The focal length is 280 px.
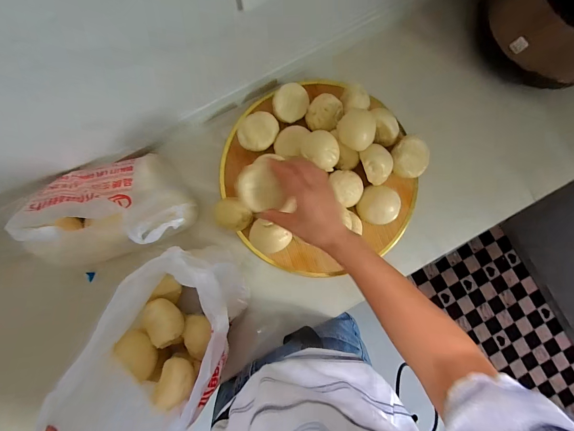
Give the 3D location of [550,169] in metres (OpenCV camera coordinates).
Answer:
(0.567, -0.100, 0.610)

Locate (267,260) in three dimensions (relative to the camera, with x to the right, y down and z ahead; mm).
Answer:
(-40, 91, 578)

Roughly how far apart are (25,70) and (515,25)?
908 millimetres

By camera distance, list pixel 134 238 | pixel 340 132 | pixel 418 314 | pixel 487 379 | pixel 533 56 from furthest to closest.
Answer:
1. pixel 533 56
2. pixel 340 132
3. pixel 134 238
4. pixel 418 314
5. pixel 487 379

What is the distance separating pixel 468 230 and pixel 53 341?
37.03 inches

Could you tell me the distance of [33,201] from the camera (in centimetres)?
44.8

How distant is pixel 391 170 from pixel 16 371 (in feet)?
2.889

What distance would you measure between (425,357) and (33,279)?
2.455 ft

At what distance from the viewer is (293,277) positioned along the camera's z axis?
0.617 m

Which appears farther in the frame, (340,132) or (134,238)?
(340,132)

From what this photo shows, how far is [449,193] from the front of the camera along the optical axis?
63.6cm

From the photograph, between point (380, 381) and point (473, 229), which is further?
point (473, 229)

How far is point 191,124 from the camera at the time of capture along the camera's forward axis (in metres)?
0.575

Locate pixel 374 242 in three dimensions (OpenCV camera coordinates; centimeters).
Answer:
(18.1, 5.6, 58.2)

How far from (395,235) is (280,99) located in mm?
357

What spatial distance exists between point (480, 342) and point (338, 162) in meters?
1.358

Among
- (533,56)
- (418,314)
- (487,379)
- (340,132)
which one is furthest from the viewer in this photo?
(533,56)

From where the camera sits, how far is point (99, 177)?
0.517 metres

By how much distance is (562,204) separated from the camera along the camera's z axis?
52.92 inches

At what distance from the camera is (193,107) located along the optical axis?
56.4 cm

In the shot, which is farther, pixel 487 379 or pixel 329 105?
pixel 329 105

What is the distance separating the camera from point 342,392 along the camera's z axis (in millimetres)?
359

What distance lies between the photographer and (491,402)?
0.230m
